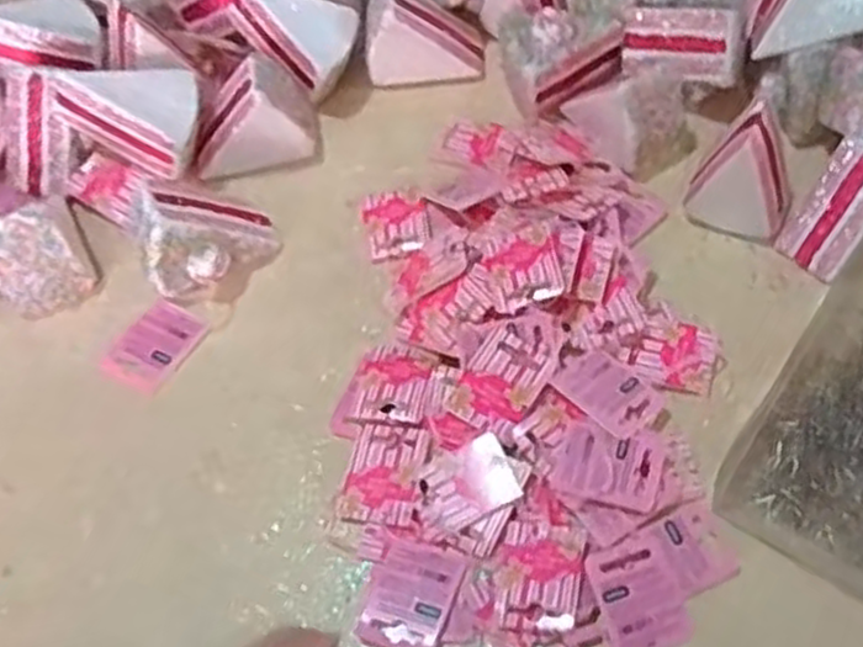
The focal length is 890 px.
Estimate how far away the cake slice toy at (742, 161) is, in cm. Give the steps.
Edge pixels: (756, 96), (756, 243)
Physical size ≈ 10.0 cm
Apparent size = 243 − 96 = 147 px
Distance from the camera = focal length × physical size ÷ apparent size = 890 × 10.0 ÷ 147 = 60.5 cm
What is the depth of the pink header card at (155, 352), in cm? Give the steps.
Edge pixels: (188, 309), (119, 382)
Physical size ≈ 6.6 cm
Apparent size = √((188 − 119)² + (382 − 309)²) = 100 px
Distance from the camera = focal length × physical size ÷ apparent size = 890 × 6.6 ÷ 100 = 58.7 cm
